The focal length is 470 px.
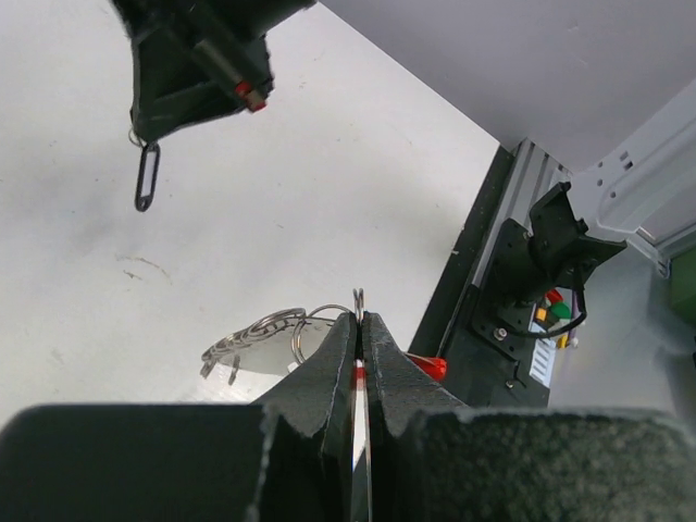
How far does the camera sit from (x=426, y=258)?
0.527 meters

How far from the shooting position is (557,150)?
29.84 inches

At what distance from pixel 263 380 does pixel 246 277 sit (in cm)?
9.2

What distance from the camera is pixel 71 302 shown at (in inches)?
13.77

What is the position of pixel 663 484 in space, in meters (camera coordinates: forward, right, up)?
(0.029, 0.021, -0.015)

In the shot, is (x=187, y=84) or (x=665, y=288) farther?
(x=665, y=288)

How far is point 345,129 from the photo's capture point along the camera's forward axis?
575 mm

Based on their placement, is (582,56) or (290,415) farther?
(582,56)

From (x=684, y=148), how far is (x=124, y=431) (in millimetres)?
430

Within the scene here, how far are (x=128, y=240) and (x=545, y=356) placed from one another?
0.445m

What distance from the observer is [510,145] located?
78.3cm

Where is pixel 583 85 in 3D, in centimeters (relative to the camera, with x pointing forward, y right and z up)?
(67.5, 34.5, 25.7)

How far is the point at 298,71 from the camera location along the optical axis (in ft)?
1.943

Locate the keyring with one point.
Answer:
(265, 326)

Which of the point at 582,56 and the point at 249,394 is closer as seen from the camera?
the point at 249,394

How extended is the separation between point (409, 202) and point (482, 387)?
0.226 meters

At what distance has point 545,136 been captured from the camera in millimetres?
750

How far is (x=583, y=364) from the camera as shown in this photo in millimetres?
551
